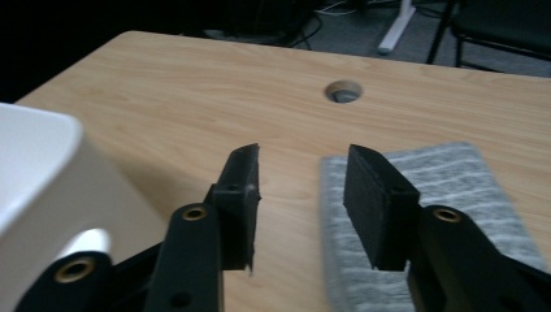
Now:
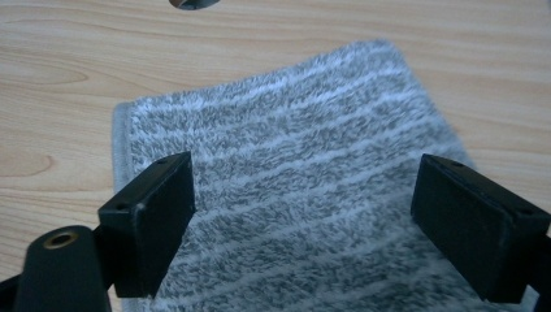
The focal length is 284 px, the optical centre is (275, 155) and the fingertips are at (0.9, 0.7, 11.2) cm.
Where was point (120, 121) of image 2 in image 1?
[325, 165]
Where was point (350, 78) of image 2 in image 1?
[447, 161]
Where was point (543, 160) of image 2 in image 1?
out of view
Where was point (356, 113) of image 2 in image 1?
[450, 179]
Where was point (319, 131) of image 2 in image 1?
[427, 186]
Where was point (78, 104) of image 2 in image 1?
[276, 151]
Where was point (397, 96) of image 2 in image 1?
[474, 174]
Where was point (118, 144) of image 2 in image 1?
[325, 177]
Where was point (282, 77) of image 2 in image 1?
[408, 155]
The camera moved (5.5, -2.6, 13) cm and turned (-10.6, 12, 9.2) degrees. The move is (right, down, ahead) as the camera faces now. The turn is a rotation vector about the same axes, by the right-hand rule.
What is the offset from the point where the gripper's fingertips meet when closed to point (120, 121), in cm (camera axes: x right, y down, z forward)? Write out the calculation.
Match in image 1: (325, 165)
Lens distortion: small
Corrected for the turn = (325, 165) rotated by (10.6, -12, -9.2) degrees = (262, 109)
Parallax in x = 262 - 120 = 142 px
Pixels from centre = 262 - 275 = -13 px
Depth = (focal length · move right - pixels from centre · move ahead) / parallax = (284 · 5.5 - (-13) · 13) / 142 = (1562 - (-169)) / 142 = 1731 / 142 = 12.2 cm
Right of the camera = (x - centre x) · depth / focal length = (120 - 275) · 12.2 / 284 = -6.7 cm
Down from the camera = (y - centre y) · depth / focal length = (121 - 155) · 12.2 / 284 = -1.5 cm
From the fingertips = (right, down, depth) - fingertips = (-6.7, -1.5, 12.2) - (0.9, 0.7, 11.2) = (-7.6, -2.2, 1.0) cm
Would closing now pinch that exact spot? no
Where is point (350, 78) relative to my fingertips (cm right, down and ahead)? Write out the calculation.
Match in image 1: (447, 161)
Lens distortion: small, but the parallax is too slight for a reliable depth
Depth ≈ 12.6 cm
Right of the camera = (x - centre x) · depth / focal length = (350 - 275) · 12.6 / 284 = 3.3 cm
Down from the camera = (y - centre y) · depth / focal length = (78 - 155) · 12.6 / 284 = -3.4 cm
From the fingertips = (right, down, depth) - fingertips = (3.3, -3.4, 12.6) - (0.9, 0.7, 11.2) = (2.4, -4.1, 1.4) cm
Would closing now pinch that exact spot? no
